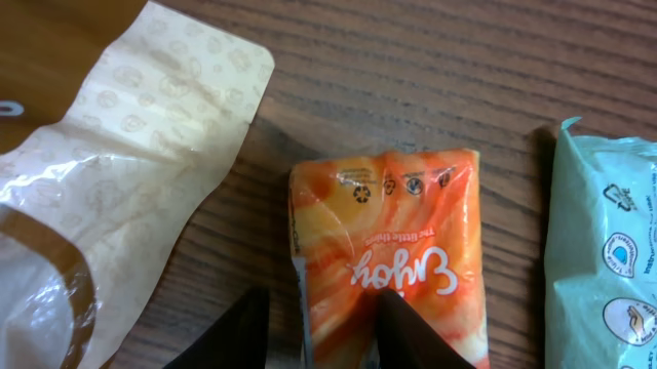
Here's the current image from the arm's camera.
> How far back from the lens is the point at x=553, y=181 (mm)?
112 mm
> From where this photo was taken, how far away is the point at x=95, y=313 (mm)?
92 mm
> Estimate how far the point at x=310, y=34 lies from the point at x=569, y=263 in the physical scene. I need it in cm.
11.1 cm
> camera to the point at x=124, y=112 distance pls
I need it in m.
0.089 m
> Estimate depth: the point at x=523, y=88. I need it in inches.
4.7 in
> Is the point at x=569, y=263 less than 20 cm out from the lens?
Yep
